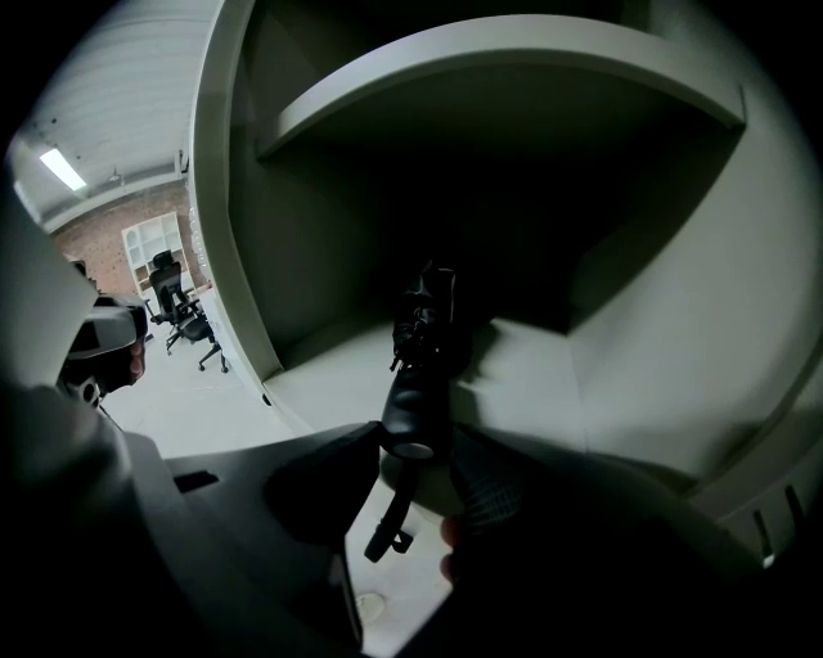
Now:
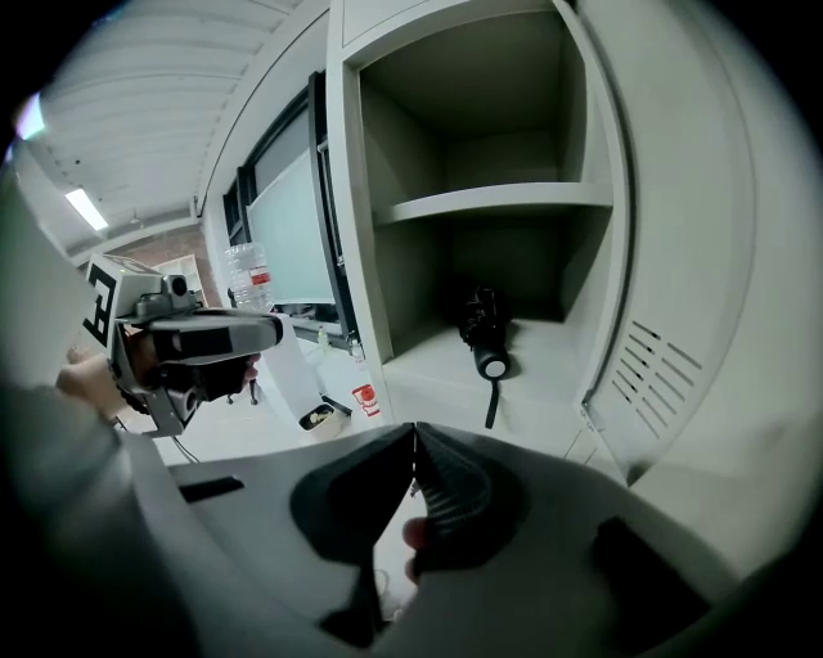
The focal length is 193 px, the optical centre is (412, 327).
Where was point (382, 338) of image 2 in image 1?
[254, 343]
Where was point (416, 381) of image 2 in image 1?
[296, 420]
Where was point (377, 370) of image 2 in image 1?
[259, 387]
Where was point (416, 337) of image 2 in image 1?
[336, 334]
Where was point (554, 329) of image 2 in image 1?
[552, 347]
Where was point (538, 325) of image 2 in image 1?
[528, 337]
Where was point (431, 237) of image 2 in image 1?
[390, 187]
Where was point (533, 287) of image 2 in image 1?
[528, 276]
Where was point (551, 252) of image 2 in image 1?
[560, 233]
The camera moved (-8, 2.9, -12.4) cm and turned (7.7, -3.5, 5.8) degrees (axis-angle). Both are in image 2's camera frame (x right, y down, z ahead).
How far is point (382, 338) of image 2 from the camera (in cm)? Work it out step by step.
In image 1: (254, 343)
Lens distortion: too large to triangulate
Estimated depth ≈ 26.6 cm
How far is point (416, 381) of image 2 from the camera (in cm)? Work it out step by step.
In image 1: (296, 420)
Lens distortion: too large to triangulate
Estimated depth ≈ 25.0 cm
